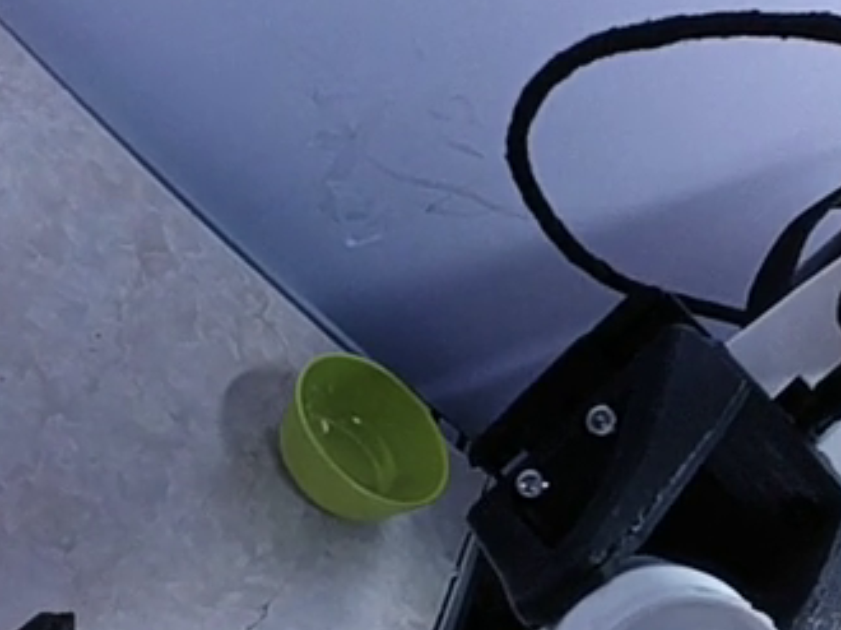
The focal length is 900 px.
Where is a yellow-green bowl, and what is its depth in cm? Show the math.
Position in the image: (360, 434)
Opposite edges: (297, 383), (421, 507)
Span in the image = √((421 - 297)² + (507 - 383)²) = 175 px
Physical span ≈ 10.8 cm
Distance from the camera = focal length × physical span / span in the image = 900 × 10.8 / 175 = 55.5 cm
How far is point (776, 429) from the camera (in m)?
0.180
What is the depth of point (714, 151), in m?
0.639
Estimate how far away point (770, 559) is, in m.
0.174
